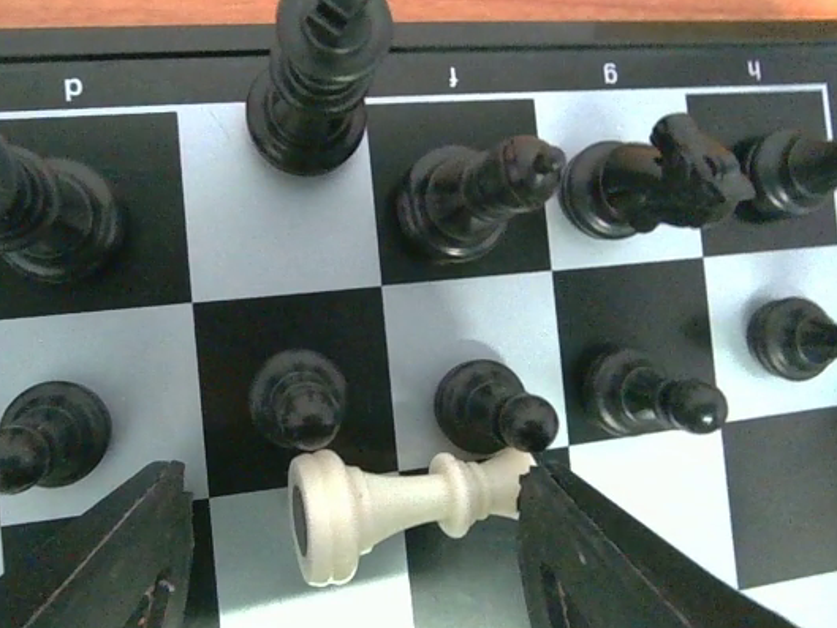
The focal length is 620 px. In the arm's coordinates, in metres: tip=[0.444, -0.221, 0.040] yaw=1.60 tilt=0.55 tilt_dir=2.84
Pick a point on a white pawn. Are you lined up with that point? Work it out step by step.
White pawn: at (347, 508)
Going straight down, the gripper lands at: (356, 503)
Error right in the picture ~ -0.003 m
Error up in the picture ~ 0.002 m
Picture right, in the arm's axes = (cos(yaw), sin(yaw)) = (cos(1.60), sin(1.60)) = (-0.029, 1.000)
Picture up, in the arm's axes = (-sin(yaw), cos(yaw)) = (-1.000, -0.029)
Move = error right * picture right + error up * picture up = -0.003 * (-0.029, 1.000) + 0.002 * (-1.000, -0.029) = (-0.002, -0.003) m
Target = tip + move = (0.444, -0.221) + (-0.002, -0.003) = (0.442, -0.224) m
Length of the move = sqrt((-0.002)**2 + (-0.003)**2) = 0.004 m
Lined up (within 0.02 m)? 0.004 < 0.02, so yes
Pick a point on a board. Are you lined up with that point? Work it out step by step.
Board: at (249, 260)
Going straight down, the gripper lands at: (356, 503)
Error right in the picture ~ -0.016 m
Error up in the picture ~ 0.037 m
Picture right, in the arm's axes = (cos(yaw), sin(yaw)) = (cos(1.60), sin(1.60)) = (-0.029, 1.000)
Picture up, in the arm's axes = (-sin(yaw), cos(yaw)) = (-1.000, -0.029)
Move = error right * picture right + error up * picture up = -0.016 * (-0.029, 1.000) + 0.037 * (-1.000, -0.029) = (-0.037, -0.017) m
Target = tip + move = (0.444, -0.221) + (-0.037, -0.017) = (0.407, -0.238) m
Length of the move = sqrt((-0.037)**2 + (-0.017)**2) = 0.041 m
Lined up (within 0.02 m)? 0.041 >= 0.02, so no
